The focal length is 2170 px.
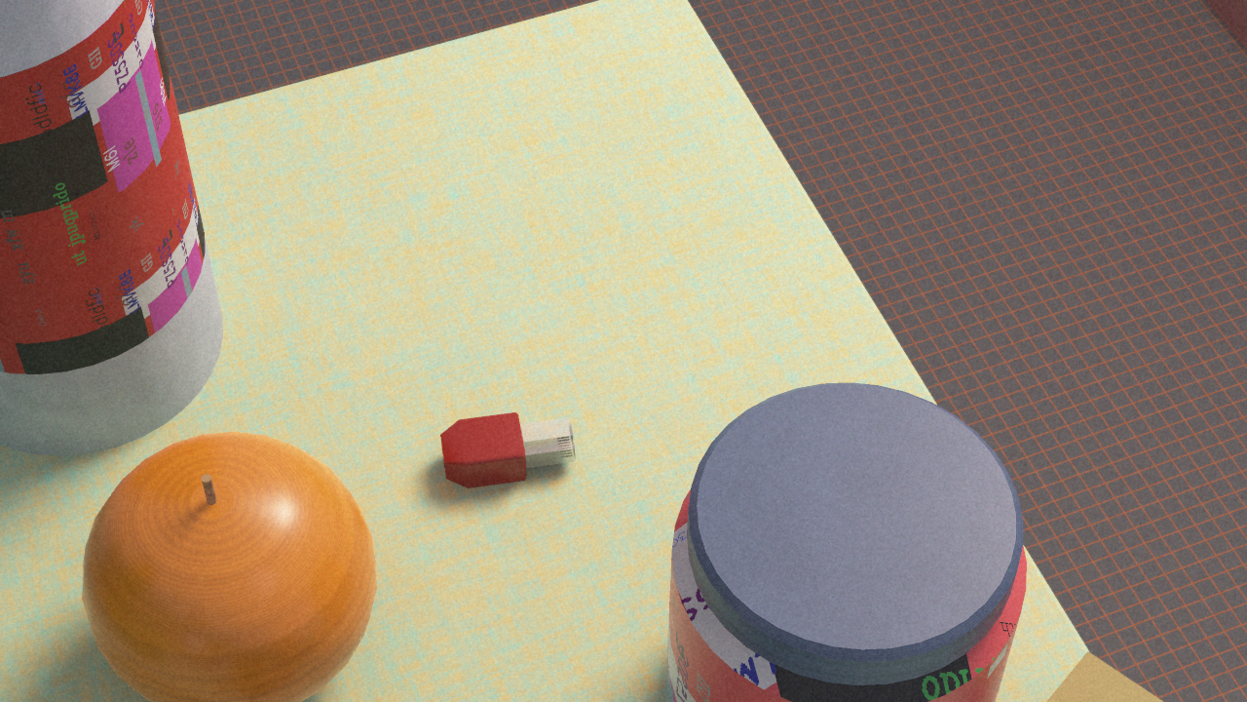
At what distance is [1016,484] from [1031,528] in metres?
0.04

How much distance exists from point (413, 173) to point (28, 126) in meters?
0.19

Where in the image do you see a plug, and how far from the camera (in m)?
[503,448], 0.637 m

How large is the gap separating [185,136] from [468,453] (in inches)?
6.85

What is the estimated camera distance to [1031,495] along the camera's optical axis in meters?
1.75

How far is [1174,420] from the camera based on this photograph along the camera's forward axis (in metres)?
1.79

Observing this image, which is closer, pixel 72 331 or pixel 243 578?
pixel 243 578

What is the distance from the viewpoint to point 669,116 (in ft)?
2.43

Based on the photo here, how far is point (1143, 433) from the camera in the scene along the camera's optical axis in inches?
70.34

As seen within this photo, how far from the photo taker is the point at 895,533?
520 mm

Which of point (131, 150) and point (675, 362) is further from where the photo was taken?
point (675, 362)

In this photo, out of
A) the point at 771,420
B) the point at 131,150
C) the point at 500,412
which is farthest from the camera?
the point at 500,412

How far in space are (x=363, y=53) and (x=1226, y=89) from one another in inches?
31.98

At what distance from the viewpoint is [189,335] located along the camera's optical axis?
25.43 inches

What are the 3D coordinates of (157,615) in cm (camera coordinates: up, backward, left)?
(-6.7, -54.6, 11.7)

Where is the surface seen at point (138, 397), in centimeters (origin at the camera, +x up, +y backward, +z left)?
(-1.4, -64.2, 14.3)

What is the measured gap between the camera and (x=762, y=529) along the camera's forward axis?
1.707ft

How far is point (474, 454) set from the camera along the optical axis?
0.64m
